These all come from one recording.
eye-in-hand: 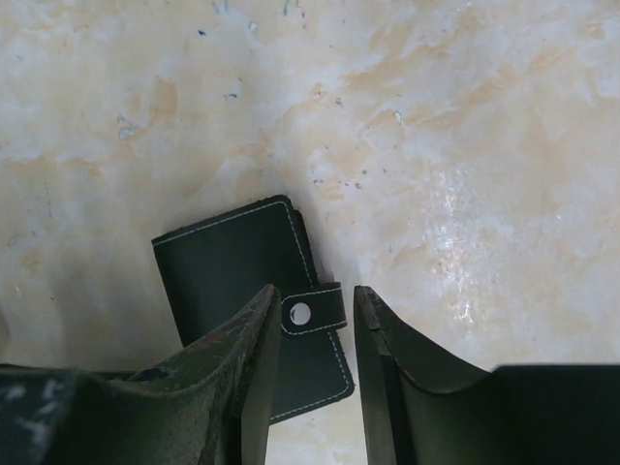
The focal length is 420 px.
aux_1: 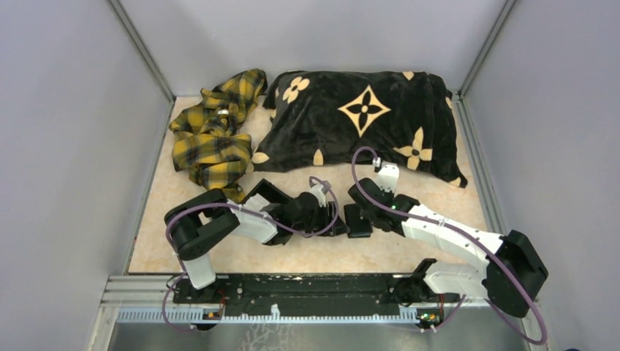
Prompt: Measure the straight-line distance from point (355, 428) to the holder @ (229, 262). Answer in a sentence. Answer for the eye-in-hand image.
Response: The distance of point (355, 428) from the holder @ (229, 262) is about 11.3 cm.

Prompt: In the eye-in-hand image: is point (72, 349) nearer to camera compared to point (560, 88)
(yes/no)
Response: No

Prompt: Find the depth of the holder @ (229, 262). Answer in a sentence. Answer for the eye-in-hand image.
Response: The distance between the lens and the holder @ (229, 262) is 20.5 cm.

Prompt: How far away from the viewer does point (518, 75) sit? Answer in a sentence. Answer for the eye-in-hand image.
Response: Relative to the camera, point (518, 75) sits at a depth of 20.2 cm.

